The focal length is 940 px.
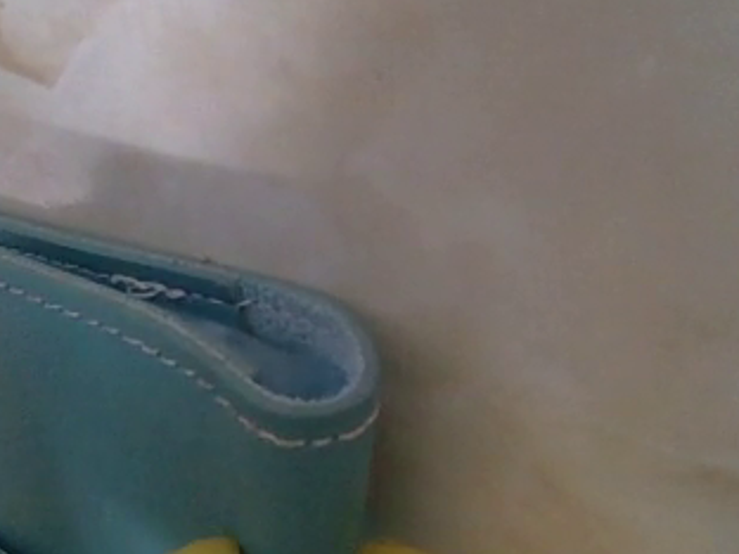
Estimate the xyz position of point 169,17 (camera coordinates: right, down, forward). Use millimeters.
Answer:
(-20, -26, 92)

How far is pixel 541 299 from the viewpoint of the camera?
8.0 cm

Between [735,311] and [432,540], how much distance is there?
0.143 ft

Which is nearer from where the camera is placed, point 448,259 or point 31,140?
point 448,259

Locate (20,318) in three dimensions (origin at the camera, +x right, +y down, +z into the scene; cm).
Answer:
(-3.8, 0.5, 10.0)

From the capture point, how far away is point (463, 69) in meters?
0.075

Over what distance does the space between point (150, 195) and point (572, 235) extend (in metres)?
0.050

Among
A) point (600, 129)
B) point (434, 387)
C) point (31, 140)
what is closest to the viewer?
point (600, 129)

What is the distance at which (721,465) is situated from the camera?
0.076m

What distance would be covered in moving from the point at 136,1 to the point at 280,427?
47 millimetres

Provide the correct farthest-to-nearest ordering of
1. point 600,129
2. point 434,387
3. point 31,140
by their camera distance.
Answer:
point 31,140 → point 434,387 → point 600,129

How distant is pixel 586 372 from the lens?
80mm

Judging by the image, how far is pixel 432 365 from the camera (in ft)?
0.295

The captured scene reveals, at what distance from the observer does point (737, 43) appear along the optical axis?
0.063 m

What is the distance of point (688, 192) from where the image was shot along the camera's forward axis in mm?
69

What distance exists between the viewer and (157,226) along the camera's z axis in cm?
10.5

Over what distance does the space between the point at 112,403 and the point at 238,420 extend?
0.020 meters

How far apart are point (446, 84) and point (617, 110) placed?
0.047 ft

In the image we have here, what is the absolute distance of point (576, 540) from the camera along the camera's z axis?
8.8 centimetres

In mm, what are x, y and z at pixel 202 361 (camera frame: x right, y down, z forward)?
(-15, 7, 83)

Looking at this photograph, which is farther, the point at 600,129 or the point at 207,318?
the point at 207,318

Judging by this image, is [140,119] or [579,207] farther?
[140,119]
